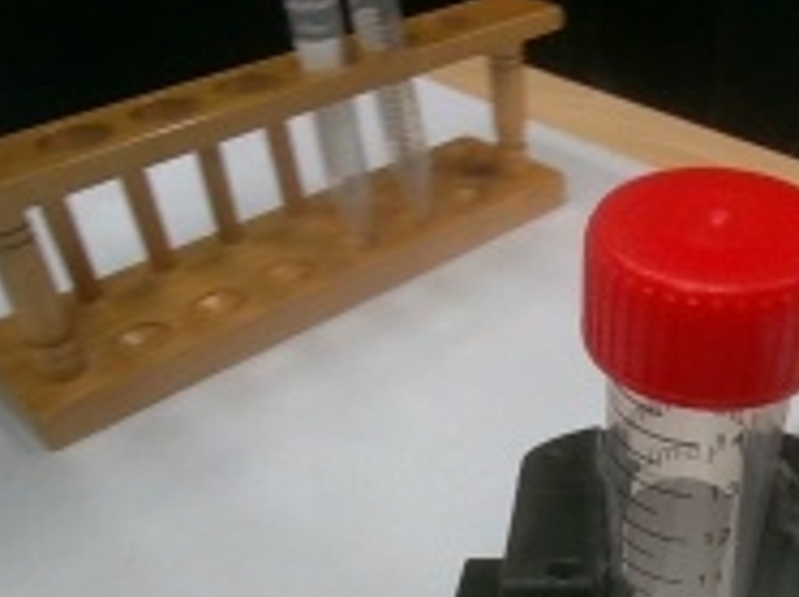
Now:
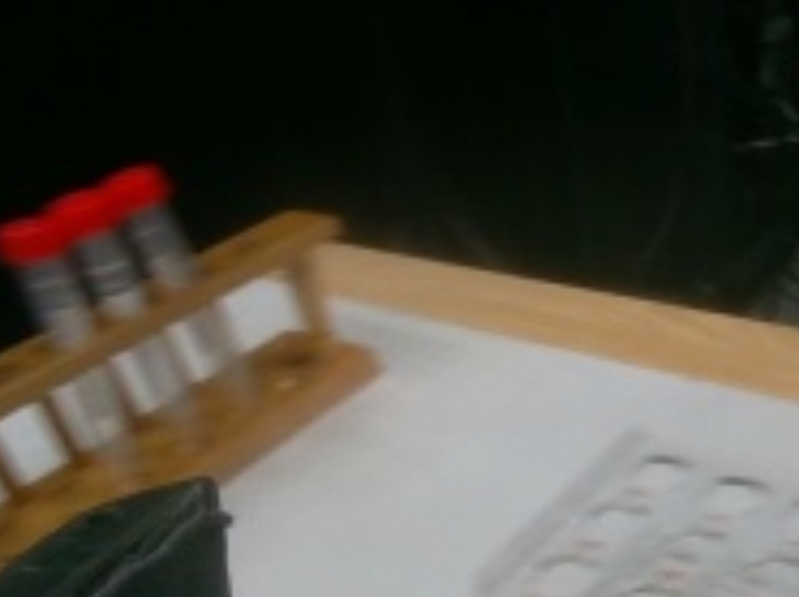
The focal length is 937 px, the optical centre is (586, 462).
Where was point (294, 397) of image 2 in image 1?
[473, 210]
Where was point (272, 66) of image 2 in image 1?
out of view
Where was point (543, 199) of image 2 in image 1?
[692, 72]
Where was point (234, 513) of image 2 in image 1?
[396, 324]
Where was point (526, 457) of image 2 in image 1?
hidden
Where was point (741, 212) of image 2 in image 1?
out of view
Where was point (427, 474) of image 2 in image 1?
hidden
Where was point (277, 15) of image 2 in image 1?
out of view
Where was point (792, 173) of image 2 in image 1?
out of view
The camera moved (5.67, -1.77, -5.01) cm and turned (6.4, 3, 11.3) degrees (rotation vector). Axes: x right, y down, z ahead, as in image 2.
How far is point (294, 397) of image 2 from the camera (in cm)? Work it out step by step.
Match in image 1: (473, 210)
Lens distortion: small
With the camera's turn undone = (473, 210) rotated by (-6.4, -3, -11.3) degrees = (390, 348)
Parallax in x = 390 - 294 = 96 px
Pixels from centre = 390 - 586 = -196 px
Depth = (focal length × move right - pixels from centre × move ahead) / parallax = (937 × 5.67 - (-196) × (-5.01)) / 96 = (5312.79 - 981.96) / 96 = 4330.83 / 96 = 45.1 cm
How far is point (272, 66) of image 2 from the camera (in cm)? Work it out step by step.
Match in image 1: out of view, so can't triangulate
Estimated depth ≈ 142.1 cm
